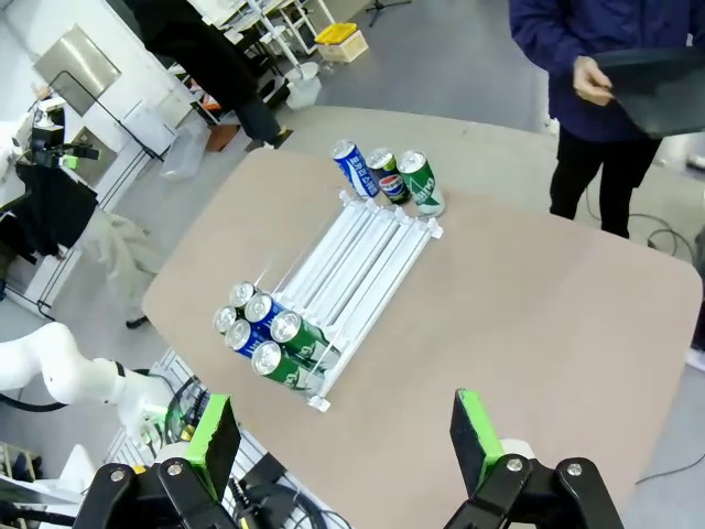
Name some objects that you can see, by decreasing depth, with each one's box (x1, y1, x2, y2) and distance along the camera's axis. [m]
1. clear plastic bin: [160, 122, 210, 181], 2.962 m
2. yellow-topped box: [315, 23, 368, 63], 2.824 m
3. white bucket: [285, 63, 322, 110], 2.796 m
4. white plastic rack: [272, 191, 443, 411], 0.743 m
5. blue soda can: [332, 140, 379, 197], 0.741 m
6. green soda can: [398, 151, 445, 216], 0.634 m
7. blue soda can: [245, 292, 285, 333], 0.619 m
8. blue soda can: [225, 320, 270, 358], 0.605 m
9. green soda can: [271, 311, 340, 370], 0.574 m
10. green soda can: [251, 341, 324, 393], 0.562 m

